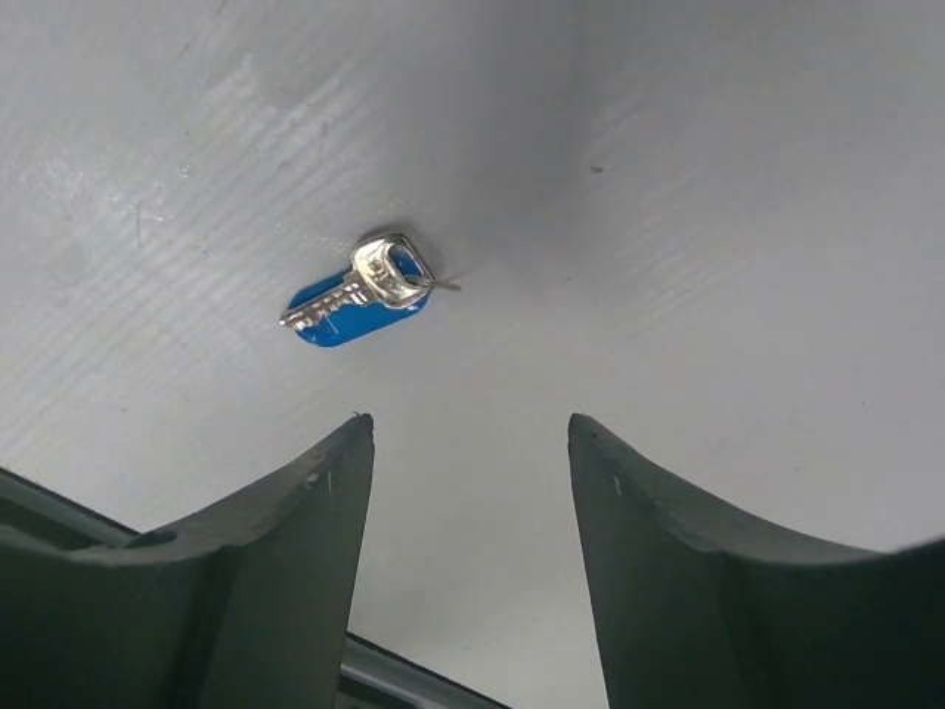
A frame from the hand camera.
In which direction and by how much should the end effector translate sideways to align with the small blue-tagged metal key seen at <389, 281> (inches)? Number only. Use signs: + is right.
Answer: -1.0
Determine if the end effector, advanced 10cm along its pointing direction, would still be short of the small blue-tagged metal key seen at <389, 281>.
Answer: Nope.
